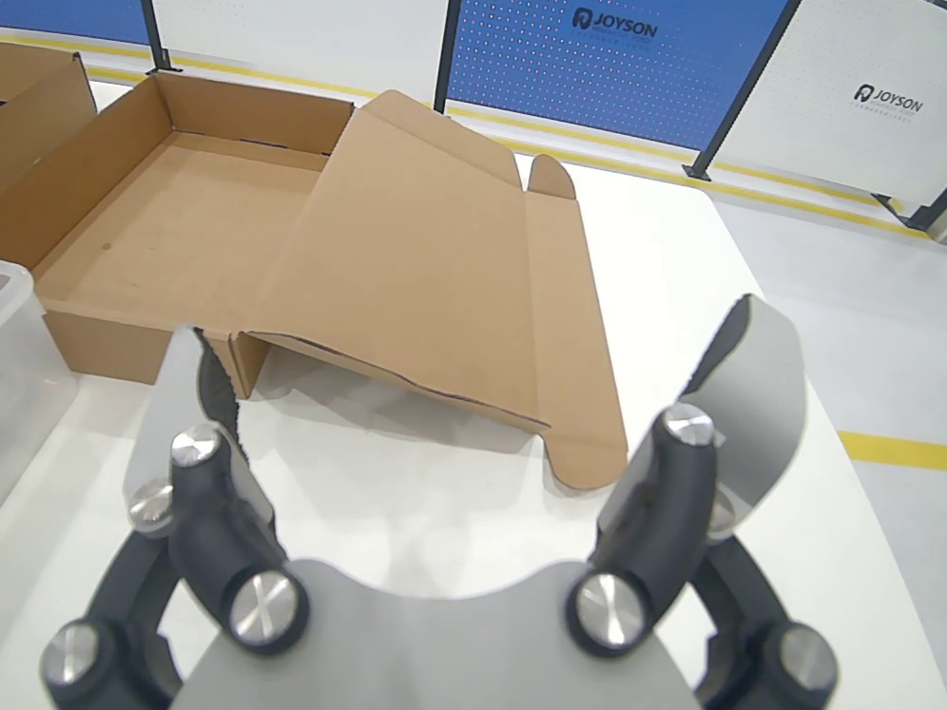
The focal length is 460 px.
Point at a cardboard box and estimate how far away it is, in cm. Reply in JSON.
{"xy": [403, 258], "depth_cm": 34.4}
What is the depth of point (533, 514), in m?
0.28
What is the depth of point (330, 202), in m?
0.35
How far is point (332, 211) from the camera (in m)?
0.35
